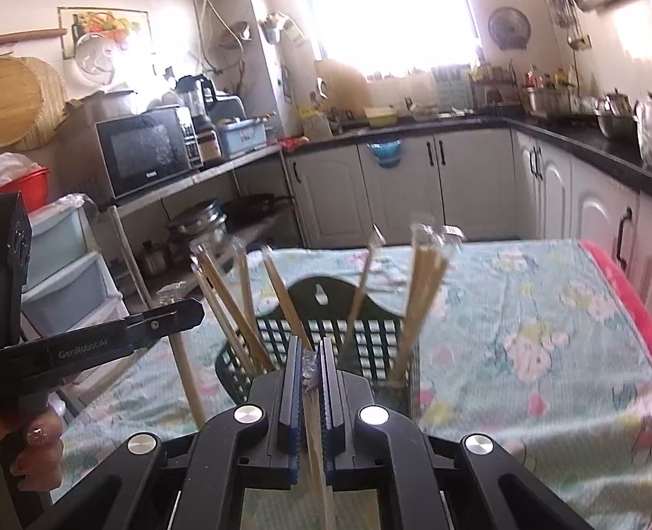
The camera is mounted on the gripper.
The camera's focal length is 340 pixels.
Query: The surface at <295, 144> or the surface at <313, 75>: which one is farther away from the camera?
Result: the surface at <313, 75>
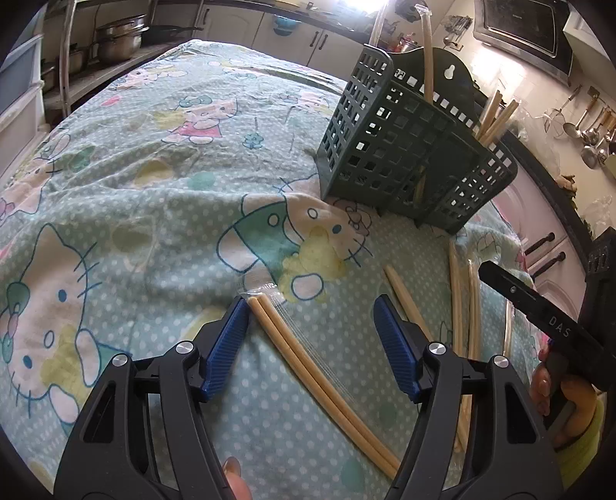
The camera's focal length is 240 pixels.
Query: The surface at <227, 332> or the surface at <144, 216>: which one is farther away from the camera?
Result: the surface at <144, 216>
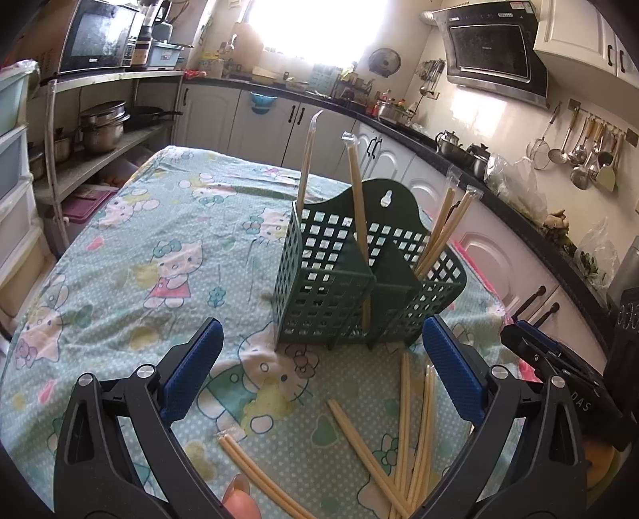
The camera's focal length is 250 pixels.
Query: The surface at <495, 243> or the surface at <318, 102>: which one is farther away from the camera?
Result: the surface at <318, 102>
